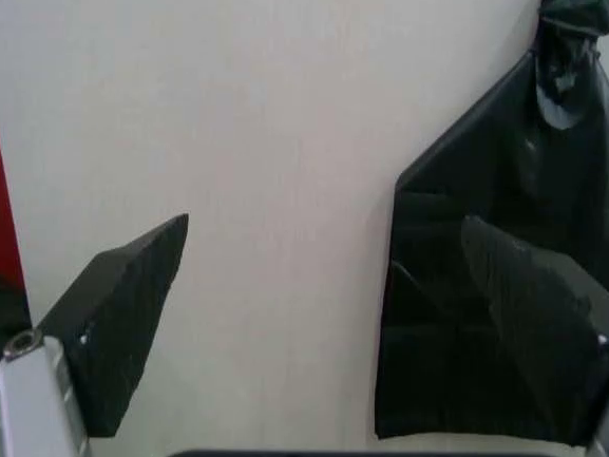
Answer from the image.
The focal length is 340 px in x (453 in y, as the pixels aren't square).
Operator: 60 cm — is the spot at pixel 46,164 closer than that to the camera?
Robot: yes
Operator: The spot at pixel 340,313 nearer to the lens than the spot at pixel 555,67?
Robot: no
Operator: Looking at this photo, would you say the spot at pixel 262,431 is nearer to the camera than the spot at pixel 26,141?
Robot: no
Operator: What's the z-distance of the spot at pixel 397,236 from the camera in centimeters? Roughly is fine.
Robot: 38 cm
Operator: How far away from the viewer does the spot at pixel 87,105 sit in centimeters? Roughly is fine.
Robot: 36 cm
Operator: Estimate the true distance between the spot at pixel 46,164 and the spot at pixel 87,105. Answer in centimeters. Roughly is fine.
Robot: 7 cm
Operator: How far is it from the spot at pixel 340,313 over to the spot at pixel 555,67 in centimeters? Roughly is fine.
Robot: 29 cm
